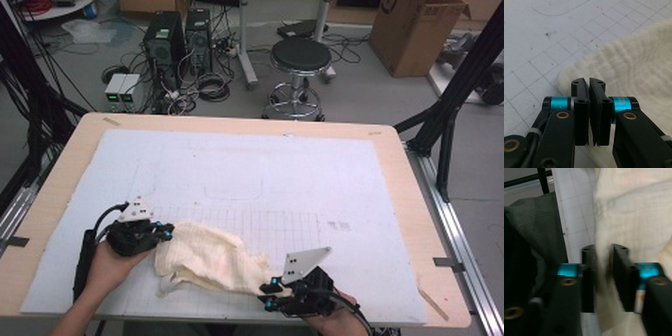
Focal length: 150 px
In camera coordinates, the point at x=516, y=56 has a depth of 15.4 centimeters.
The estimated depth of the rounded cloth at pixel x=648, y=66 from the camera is 16.3 centimeters.
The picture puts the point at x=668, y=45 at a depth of 17.9 centimeters.
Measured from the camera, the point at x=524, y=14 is 18.7 centimeters away.
